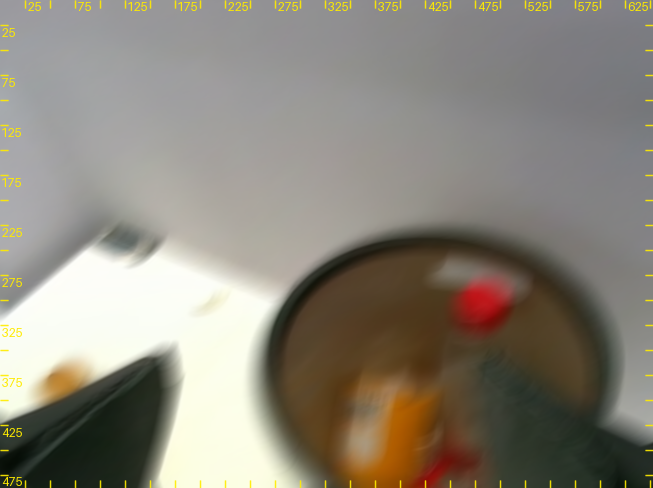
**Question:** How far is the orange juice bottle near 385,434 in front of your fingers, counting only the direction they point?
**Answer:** roughly 10.0 cm

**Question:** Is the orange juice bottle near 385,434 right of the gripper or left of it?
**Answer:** right

